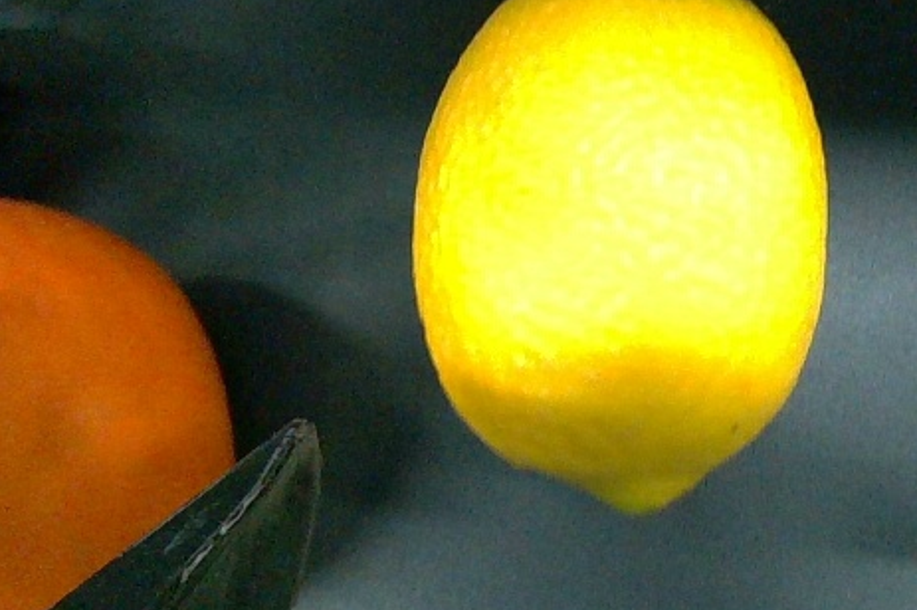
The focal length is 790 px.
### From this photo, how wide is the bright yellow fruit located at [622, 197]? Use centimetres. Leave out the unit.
6.8

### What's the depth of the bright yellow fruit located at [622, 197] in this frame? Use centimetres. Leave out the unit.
9.5

